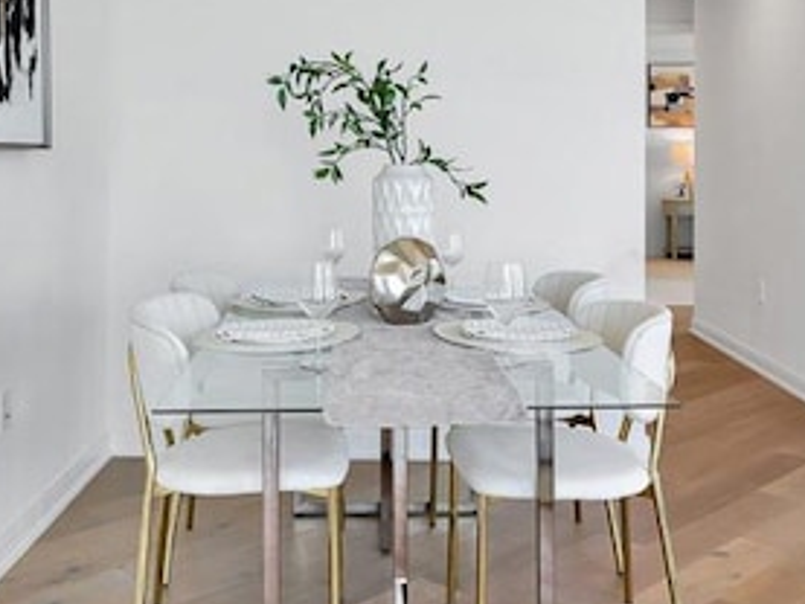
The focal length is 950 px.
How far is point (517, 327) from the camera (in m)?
2.17
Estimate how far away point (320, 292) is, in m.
2.44
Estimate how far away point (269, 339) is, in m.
2.13
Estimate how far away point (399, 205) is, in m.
2.69
